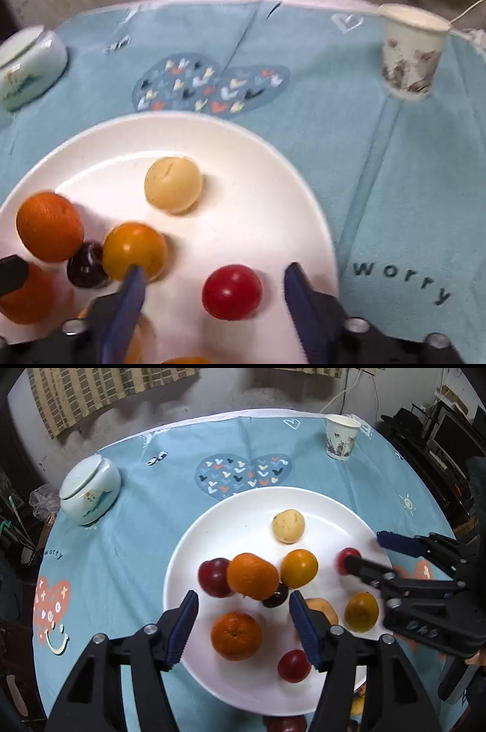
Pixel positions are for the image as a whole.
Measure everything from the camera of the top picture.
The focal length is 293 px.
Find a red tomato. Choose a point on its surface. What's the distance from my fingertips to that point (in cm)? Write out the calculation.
Where the fingertips would meet: at (218, 275), depth ≈ 12.9 cm
Red tomato: at (232, 292), depth ≈ 13.8 cm
Ahead = object depth - fingertip depth = 13.8 - 12.9 = 0.9 cm
Right of the fingertips ≈ 0.7 cm
Down from the fingertips ≈ 1.1 cm
Distance = √(ahead² + right² + down²) = √(0.9² + 0.7² + 1.1²) = 1.6 cm
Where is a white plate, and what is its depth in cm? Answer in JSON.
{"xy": [268, 180], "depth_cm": 17.8}
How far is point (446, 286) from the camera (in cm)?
13.7
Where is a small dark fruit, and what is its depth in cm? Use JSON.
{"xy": [87, 264], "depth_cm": 16.5}
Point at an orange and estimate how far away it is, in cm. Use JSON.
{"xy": [50, 227], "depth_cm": 15.3}
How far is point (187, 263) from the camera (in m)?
0.179
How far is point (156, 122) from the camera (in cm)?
21.7
